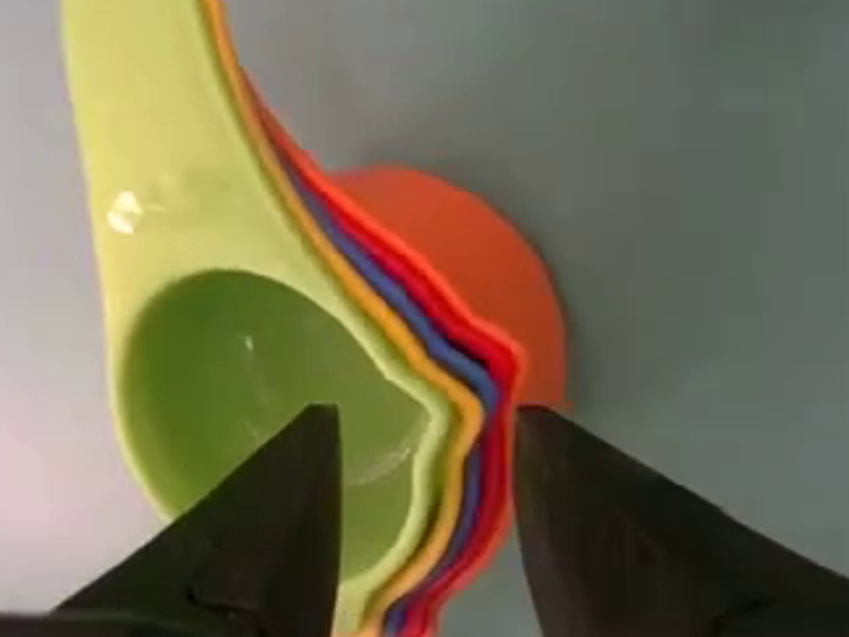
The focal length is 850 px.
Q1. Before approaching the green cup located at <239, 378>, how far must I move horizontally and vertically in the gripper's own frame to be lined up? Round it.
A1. left by 3 cm / down by 2 cm

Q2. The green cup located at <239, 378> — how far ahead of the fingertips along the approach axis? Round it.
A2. 7 cm

